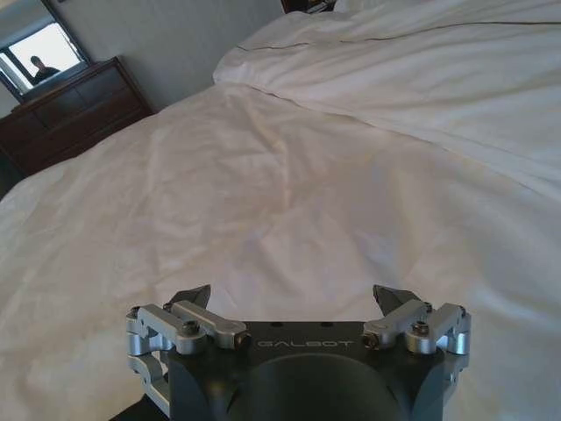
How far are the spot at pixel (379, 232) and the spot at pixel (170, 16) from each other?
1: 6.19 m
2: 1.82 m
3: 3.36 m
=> 3: 3.36 m
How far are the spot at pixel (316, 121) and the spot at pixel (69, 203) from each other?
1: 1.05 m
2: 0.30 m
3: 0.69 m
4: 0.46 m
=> 3: 0.69 m
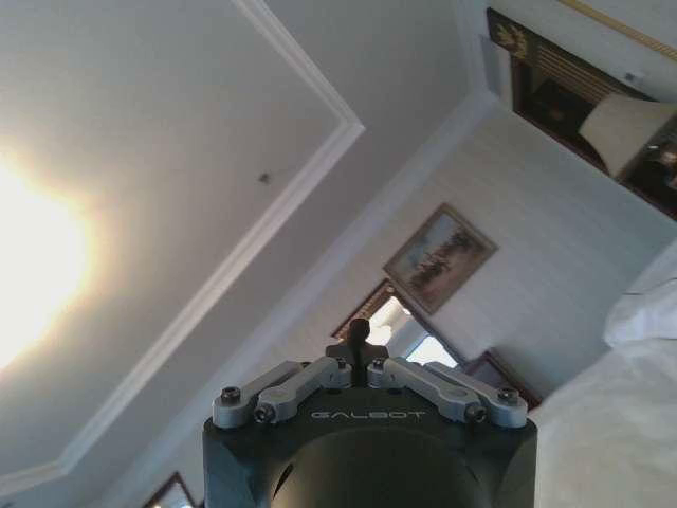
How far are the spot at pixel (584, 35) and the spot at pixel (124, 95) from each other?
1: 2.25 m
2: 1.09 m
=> 1: 2.25 m
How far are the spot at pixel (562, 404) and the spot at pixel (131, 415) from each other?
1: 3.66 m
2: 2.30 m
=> 1: 3.66 m
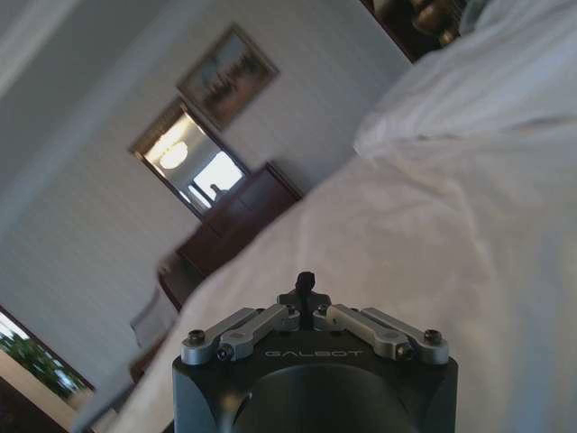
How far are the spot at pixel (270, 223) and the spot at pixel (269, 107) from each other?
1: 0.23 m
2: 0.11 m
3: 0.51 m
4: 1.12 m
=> 4: 1.12 m
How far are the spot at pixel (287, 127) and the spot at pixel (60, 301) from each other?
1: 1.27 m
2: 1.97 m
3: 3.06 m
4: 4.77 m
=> 3: 3.06 m
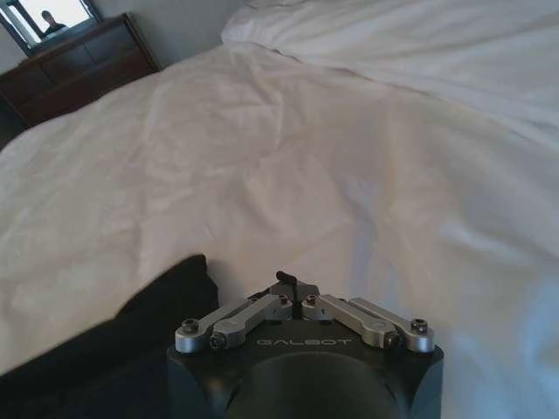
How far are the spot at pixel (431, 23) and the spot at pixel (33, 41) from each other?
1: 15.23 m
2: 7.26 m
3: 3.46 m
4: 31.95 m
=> 3: 3.46 m
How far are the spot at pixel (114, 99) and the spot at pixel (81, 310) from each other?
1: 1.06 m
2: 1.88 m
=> 1: 1.06 m
